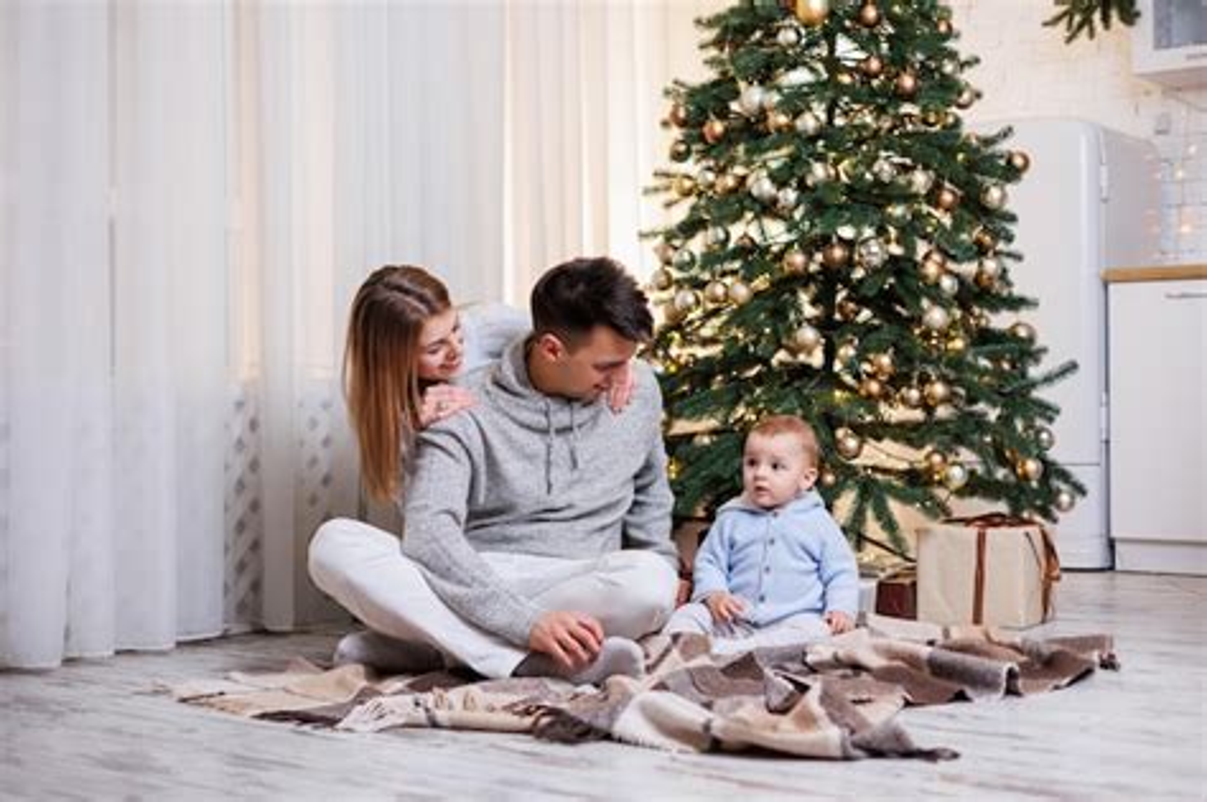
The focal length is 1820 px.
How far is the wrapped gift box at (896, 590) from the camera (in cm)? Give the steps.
Endpoints: (907, 567), (907, 619)
Real size ~ 11.3 cm
Apparent size = 619 - 567 = 52 px
Depth = focal length * real size / apparent size = 1820 * 11.3 / 52 = 395.5 cm
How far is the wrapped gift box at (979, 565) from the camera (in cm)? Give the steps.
Endpoints: (915, 572), (1060, 572)
Real size ~ 30.3 cm
Apparent size = 1060 - 915 = 145 px
Depth = focal length * real size / apparent size = 1820 * 30.3 / 145 = 380.3 cm
